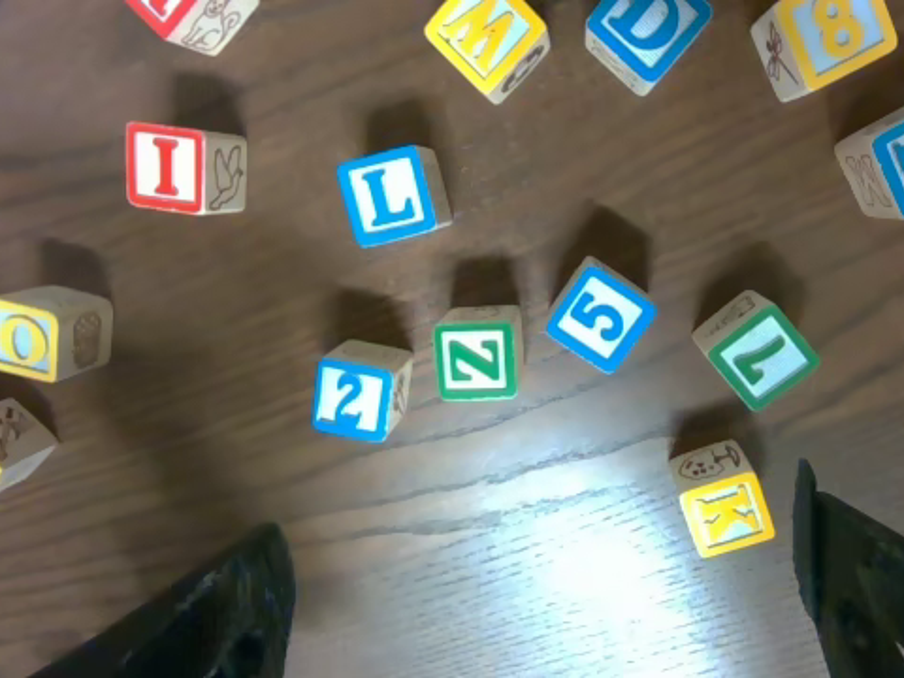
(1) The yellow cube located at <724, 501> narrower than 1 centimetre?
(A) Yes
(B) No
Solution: B
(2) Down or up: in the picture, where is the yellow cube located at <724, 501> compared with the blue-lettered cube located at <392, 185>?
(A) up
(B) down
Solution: B
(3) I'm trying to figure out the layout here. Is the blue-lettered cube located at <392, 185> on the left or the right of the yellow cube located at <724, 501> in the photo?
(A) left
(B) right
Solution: A
